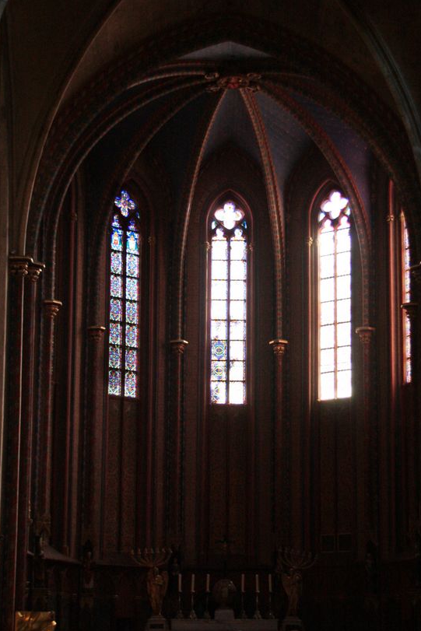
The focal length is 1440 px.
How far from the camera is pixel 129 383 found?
33941 mm

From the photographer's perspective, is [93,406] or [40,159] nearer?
[40,159]

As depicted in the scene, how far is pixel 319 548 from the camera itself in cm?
3268

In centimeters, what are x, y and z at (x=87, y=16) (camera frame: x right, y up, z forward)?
(-229, 557, 2681)

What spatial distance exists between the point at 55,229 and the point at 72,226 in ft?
12.0

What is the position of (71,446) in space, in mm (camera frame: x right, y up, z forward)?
(-3073, -2901, 32058)

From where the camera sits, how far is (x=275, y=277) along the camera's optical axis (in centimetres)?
3458

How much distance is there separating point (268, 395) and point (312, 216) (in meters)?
4.45

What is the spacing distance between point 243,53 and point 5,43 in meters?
6.45

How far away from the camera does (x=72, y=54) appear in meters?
26.9

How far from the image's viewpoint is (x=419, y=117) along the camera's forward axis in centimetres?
2690

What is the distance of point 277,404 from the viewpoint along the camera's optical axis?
33.9 meters

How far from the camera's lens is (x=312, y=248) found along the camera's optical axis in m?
34.7

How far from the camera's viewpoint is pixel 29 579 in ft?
91.9

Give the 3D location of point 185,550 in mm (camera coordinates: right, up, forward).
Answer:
(-572, -5403, 33231)

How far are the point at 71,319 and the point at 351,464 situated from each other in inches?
281

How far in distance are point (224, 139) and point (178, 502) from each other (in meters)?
8.88

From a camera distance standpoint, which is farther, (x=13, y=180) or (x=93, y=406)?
(x=93, y=406)

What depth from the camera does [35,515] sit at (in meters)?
28.6

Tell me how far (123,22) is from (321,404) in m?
10.5

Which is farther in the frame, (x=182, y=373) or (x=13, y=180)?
(x=182, y=373)
